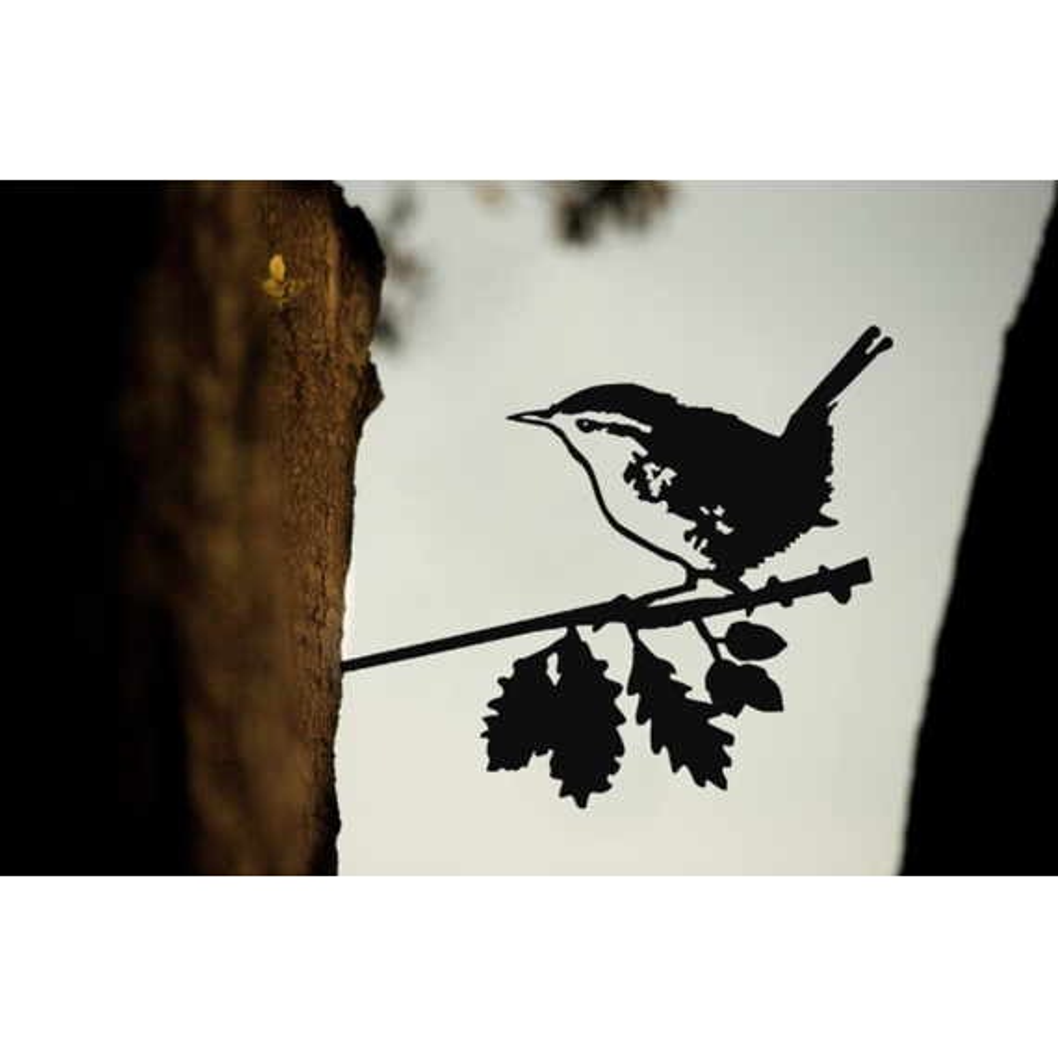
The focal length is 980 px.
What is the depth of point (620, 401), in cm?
50.3
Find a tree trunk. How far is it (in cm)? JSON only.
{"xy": [190, 515], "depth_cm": 40.8}
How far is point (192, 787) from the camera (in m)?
0.40
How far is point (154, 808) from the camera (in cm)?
38.4
